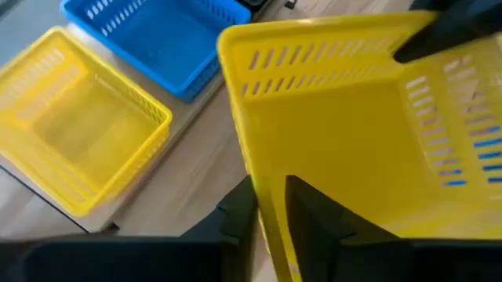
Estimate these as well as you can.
**Question:** vertical offset, wrist-cam image, gripper line to the blue basket at 159,32
(in inches)
**Answer:** 3.1 inches up

**Question:** Robot self-check: advance 6.1 inches in gripper direction; still short of the blue basket at 159,32?
**Answer:** Yes

**Question:** how far left-right is the blue basket at 159,32 relative to the hand
(in inches)
**Answer:** 5.2 inches to the left

**Question:** how far do I still have to push forward to be even with the yellow basket at 84,124
(in inches)
**Answer:** ~7.0 inches

